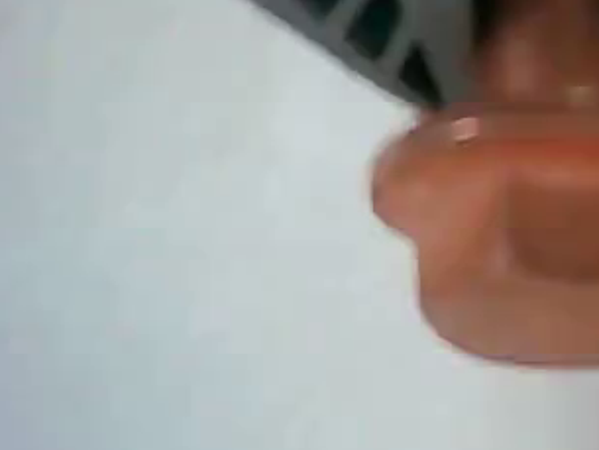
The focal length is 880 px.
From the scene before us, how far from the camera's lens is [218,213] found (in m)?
0.159

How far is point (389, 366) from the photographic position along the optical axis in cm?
16.4

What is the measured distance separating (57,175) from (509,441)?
9.7 cm

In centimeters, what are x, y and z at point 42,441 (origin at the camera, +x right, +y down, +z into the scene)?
(-5.2, 4.4, 17.8)

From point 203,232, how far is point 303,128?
0.027 metres

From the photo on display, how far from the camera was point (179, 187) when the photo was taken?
0.521 feet

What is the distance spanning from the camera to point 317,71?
0.149 metres

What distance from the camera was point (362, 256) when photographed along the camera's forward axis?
0.158 meters

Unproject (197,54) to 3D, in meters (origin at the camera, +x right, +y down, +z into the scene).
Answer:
(-0.017, -0.028, 0.151)

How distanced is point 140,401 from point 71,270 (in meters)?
0.029

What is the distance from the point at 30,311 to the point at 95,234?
2.1 cm

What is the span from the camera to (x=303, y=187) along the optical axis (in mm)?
156

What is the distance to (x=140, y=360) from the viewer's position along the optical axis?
170 millimetres

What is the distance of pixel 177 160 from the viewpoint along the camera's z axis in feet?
0.516

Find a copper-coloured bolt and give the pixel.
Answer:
(560, 242)
